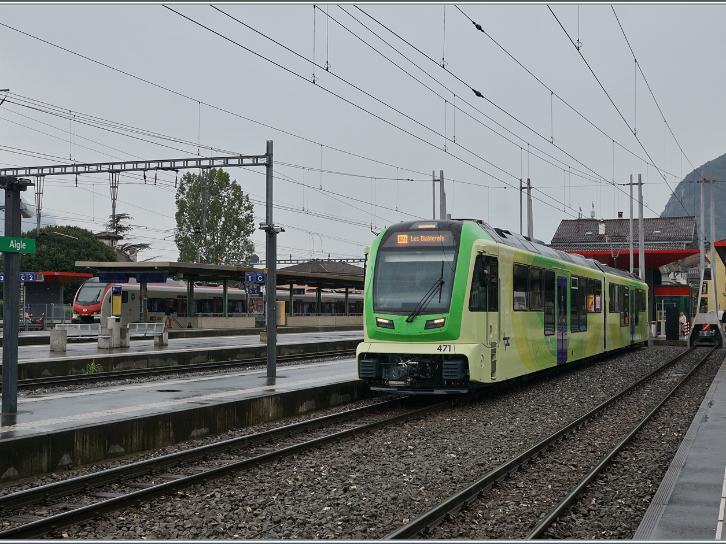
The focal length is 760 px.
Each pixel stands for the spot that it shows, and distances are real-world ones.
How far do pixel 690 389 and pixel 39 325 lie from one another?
1299 inches

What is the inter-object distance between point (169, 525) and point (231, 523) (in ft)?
1.70

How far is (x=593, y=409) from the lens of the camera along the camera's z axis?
13135 millimetres

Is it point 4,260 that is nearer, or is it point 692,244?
point 4,260

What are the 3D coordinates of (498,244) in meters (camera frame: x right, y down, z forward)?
(2.53, -0.51, 14.19)

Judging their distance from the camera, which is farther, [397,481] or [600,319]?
[600,319]

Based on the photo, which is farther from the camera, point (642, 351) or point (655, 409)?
point (642, 351)

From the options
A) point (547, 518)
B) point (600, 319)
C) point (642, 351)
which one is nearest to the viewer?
point (547, 518)

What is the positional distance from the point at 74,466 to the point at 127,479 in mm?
1011

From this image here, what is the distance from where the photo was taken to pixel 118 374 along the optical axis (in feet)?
61.2

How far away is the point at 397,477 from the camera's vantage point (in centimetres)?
816

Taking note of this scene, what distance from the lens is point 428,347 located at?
1303 cm

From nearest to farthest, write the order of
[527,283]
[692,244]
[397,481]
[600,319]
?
[397,481] → [527,283] → [600,319] → [692,244]

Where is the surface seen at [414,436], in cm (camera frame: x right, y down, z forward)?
(73, 232, 1076)

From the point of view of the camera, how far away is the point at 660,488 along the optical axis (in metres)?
7.11

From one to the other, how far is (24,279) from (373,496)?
33.5m

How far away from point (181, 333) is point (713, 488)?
96.3 feet

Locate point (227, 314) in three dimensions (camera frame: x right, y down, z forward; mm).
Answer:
(-7768, 2457, 43683)

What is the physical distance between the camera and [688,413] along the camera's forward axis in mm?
13566

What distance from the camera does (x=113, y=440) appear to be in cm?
928

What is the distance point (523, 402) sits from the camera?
1449 centimetres

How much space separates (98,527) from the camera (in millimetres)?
6441

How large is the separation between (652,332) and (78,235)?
53491mm
